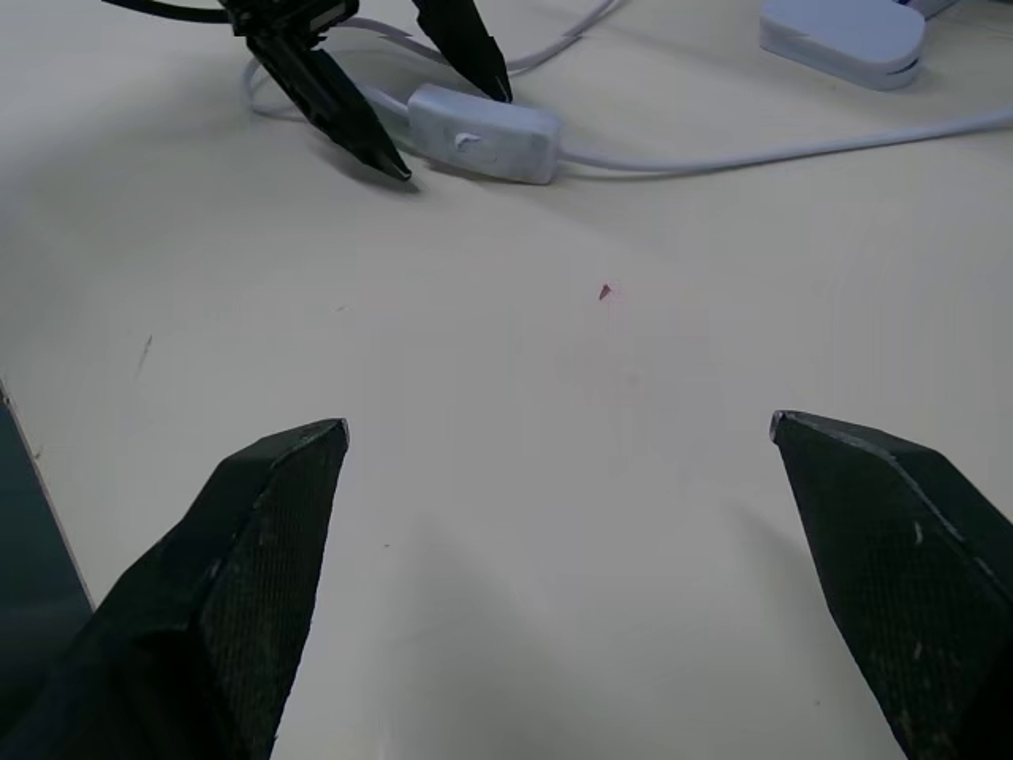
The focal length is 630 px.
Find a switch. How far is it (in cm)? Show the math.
Location: (485, 135)
Edges: (409, 118), (558, 152)
Size in the image = √((558 − 409)² + (152 − 118)²) = 153 px
Actual size ≈ 6.3 cm
Depth = focal length × actual size ÷ size in the image = 630 × 6.3 ÷ 153 = 25.9 cm
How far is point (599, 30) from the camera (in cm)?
32.3
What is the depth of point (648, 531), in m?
0.159
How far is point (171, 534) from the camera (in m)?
0.064
